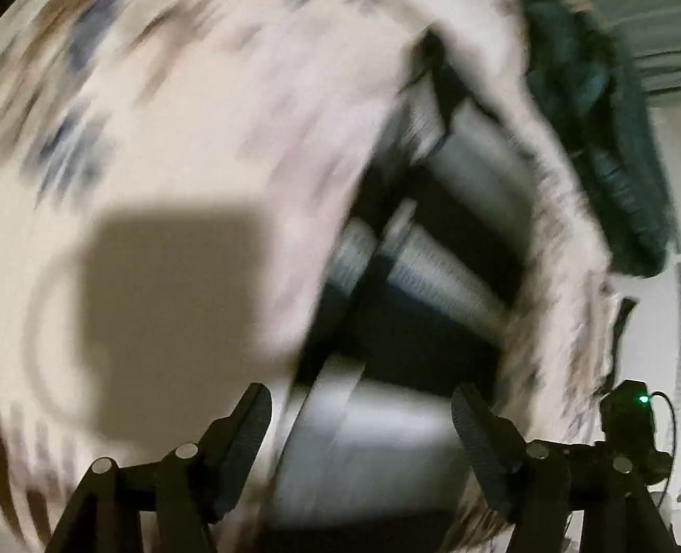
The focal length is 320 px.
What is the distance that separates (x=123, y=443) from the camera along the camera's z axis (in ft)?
0.432

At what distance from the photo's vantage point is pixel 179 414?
15.4 cm

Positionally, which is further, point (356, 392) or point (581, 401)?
point (581, 401)

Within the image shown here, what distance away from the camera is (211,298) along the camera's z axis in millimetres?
173

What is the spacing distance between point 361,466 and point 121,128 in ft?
0.971

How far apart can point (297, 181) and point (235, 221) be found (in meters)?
0.052

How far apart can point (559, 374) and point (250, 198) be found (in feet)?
1.852

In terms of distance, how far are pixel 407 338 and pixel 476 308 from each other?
9.6 centimetres

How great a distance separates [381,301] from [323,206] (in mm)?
80

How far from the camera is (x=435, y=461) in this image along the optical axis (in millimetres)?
246

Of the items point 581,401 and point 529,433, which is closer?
point 529,433

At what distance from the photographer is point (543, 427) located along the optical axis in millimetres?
404

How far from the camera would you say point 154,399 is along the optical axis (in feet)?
0.486

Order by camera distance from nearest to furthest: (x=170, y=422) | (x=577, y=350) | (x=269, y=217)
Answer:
(x=170, y=422) < (x=269, y=217) < (x=577, y=350)

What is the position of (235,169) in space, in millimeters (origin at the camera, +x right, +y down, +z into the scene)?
(-68, -69, 188)

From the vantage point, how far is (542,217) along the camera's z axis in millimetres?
454

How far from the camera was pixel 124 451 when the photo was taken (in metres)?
0.130

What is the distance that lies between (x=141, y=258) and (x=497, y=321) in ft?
1.071

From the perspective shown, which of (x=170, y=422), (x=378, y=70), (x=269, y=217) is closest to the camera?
(x=170, y=422)

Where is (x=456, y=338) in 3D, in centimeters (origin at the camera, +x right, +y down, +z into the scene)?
(10.6, 5.6, 27.0)

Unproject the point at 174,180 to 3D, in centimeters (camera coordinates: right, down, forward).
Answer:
(-10.3, -6.1, 17.0)

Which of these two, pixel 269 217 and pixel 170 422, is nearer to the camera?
pixel 170 422

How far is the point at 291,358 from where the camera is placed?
19.4 cm
